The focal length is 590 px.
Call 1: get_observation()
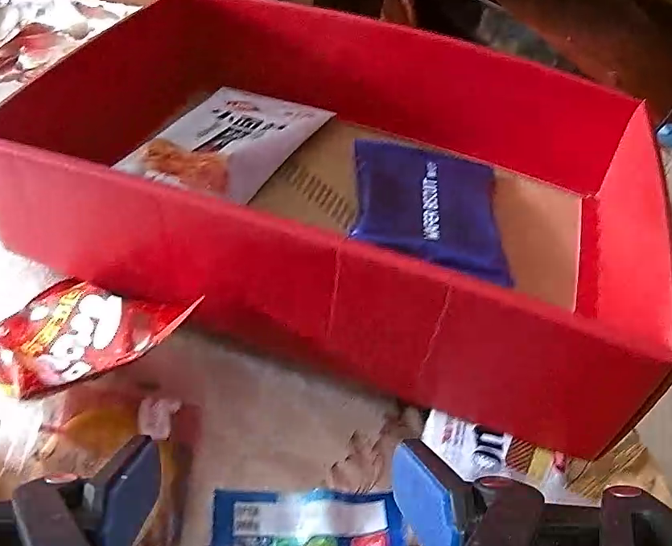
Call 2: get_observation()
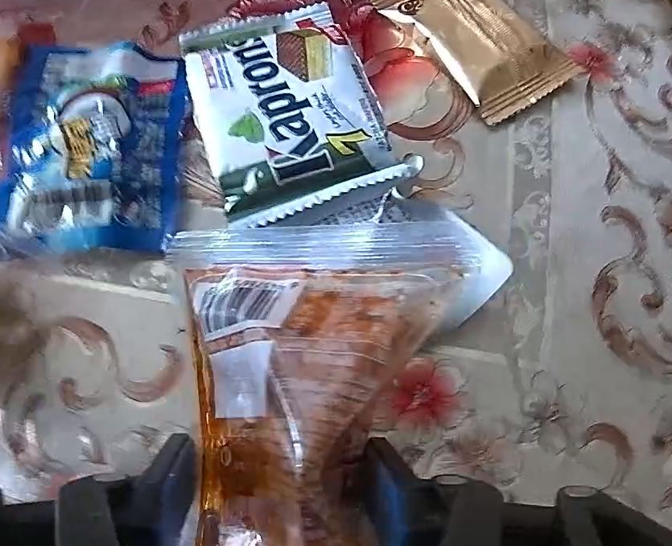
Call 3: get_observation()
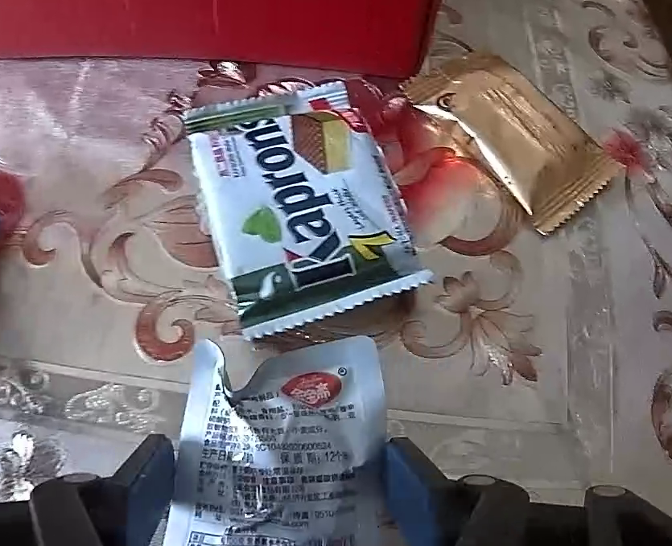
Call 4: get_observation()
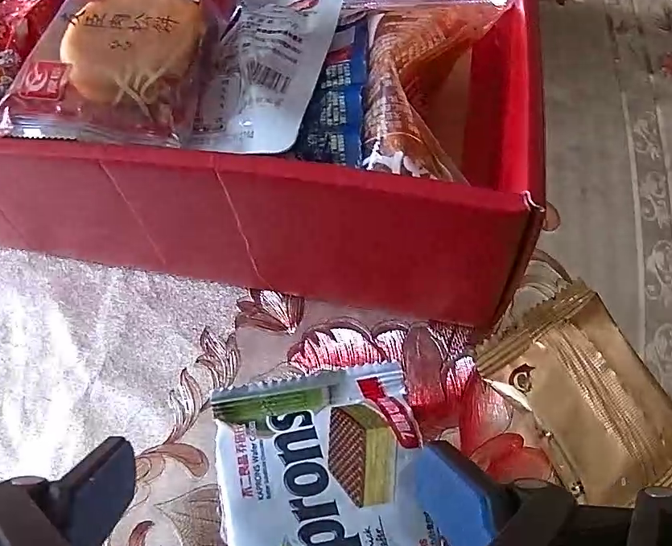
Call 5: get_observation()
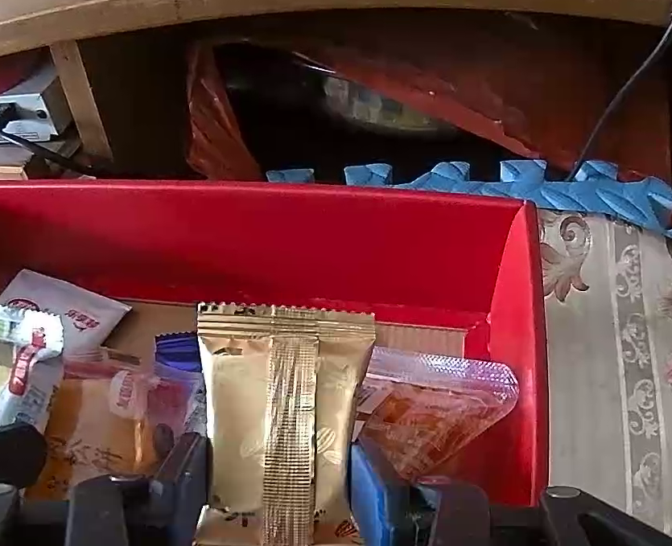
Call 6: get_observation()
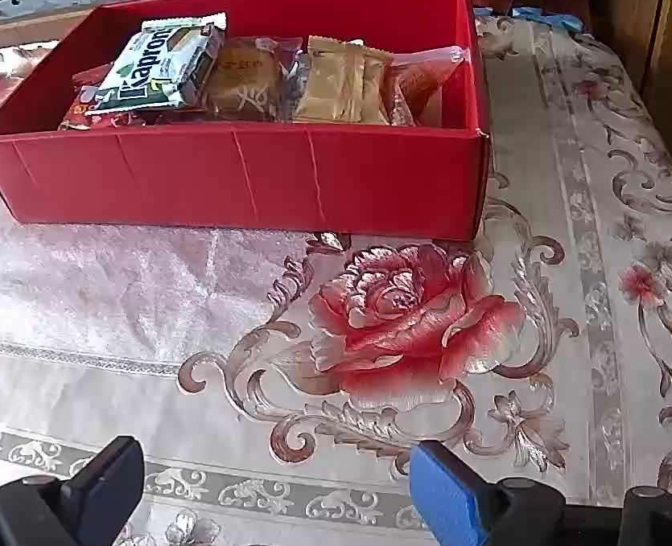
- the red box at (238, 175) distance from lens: 298 millimetres
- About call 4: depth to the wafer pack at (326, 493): 158 millimetres
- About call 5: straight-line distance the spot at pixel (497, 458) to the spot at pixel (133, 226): 177 millimetres
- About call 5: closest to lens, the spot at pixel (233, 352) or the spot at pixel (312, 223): The spot at pixel (233, 352)
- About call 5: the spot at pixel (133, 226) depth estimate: 254 millimetres
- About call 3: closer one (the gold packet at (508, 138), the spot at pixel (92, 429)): The spot at pixel (92, 429)
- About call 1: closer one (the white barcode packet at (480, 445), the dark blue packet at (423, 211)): The white barcode packet
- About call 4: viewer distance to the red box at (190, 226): 179 millimetres
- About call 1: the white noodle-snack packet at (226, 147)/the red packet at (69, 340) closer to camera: The red packet
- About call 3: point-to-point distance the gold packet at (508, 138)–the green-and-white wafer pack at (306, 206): 83 millimetres
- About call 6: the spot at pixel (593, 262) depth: 296 millimetres
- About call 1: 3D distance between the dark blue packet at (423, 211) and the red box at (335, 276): 108 millimetres
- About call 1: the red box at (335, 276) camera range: 194 millimetres
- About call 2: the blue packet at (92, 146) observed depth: 191 millimetres
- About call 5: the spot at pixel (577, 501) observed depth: 85 millimetres
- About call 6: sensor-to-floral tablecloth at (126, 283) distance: 310 millimetres
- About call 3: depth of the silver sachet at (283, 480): 130 millimetres
